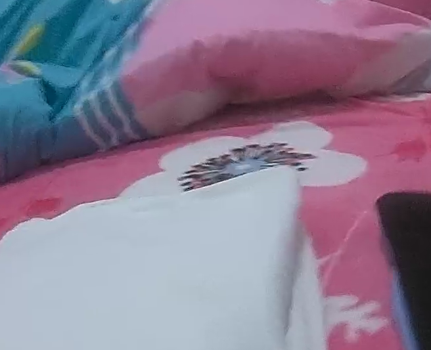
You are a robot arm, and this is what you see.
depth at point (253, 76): 616 millimetres
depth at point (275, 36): 593 millimetres
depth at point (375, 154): 464 millimetres
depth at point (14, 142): 630 millimetres
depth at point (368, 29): 624 millimetres
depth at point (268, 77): 620 millimetres
